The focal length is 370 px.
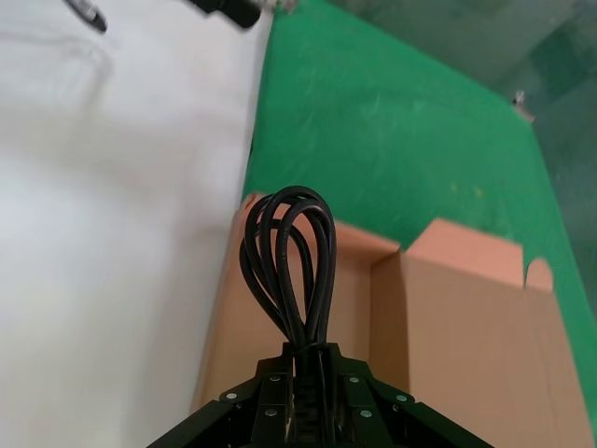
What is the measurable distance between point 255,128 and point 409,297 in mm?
270

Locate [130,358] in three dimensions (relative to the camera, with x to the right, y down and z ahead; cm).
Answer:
(-13.8, 10.8, 29.5)

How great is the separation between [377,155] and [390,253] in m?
0.183

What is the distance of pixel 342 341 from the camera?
1.251 feet

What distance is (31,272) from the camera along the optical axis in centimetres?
29.0

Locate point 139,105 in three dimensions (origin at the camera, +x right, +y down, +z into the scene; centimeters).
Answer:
(-17.7, -13.2, 39.9)

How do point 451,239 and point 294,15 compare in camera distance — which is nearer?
point 451,239

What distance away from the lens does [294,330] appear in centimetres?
15.0

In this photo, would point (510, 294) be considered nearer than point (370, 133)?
Yes

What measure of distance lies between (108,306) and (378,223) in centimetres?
32.0

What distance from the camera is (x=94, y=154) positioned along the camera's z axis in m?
0.353

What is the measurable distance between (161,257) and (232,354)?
0.111 meters

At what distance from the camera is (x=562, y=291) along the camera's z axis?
0.596 meters

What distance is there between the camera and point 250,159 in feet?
1.421

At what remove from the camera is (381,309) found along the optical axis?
0.398m

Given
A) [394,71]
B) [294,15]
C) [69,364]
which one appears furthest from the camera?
[394,71]

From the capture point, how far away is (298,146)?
47.2 centimetres

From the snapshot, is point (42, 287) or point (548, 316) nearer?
point (42, 287)

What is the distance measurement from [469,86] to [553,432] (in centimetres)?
64.5

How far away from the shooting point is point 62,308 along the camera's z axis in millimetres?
289

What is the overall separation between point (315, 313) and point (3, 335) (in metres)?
0.254

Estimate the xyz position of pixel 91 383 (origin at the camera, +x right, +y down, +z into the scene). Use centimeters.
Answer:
(-16.0, 12.1, 27.7)

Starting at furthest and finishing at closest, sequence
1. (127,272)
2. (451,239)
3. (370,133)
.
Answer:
(370,133)
(451,239)
(127,272)
